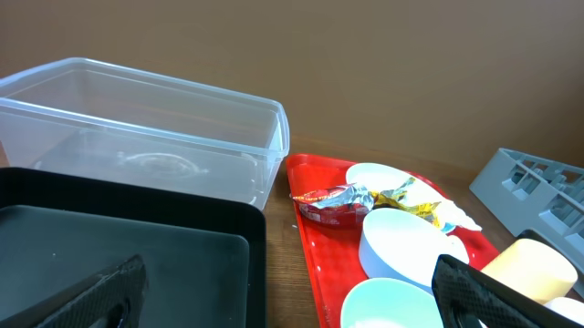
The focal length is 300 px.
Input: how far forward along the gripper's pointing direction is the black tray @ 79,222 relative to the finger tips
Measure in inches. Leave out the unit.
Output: 6.5
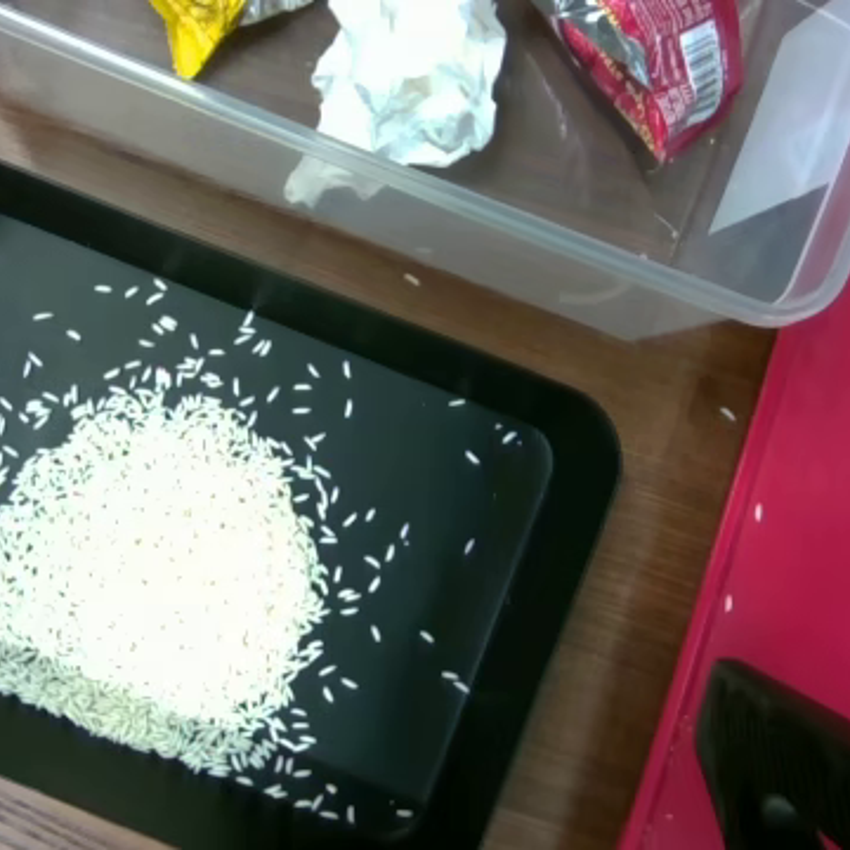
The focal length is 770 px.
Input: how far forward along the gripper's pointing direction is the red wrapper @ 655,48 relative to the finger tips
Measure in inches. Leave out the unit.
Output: 8.3
